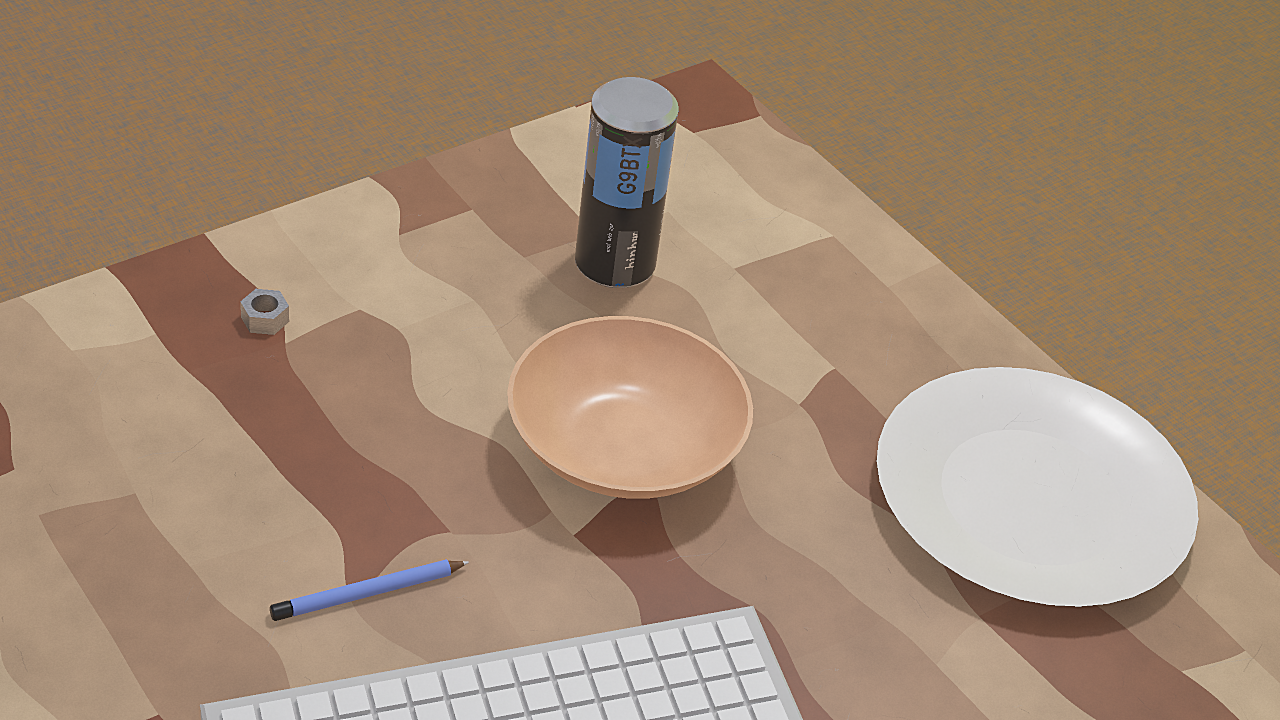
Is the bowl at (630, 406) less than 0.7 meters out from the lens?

No.

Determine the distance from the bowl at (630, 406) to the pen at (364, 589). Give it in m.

0.22 meters.

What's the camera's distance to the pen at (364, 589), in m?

1.13 meters.

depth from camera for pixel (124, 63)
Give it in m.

2.90 meters.

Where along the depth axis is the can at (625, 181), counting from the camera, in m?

1.27 meters.

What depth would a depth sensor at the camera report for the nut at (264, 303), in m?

1.28 meters.

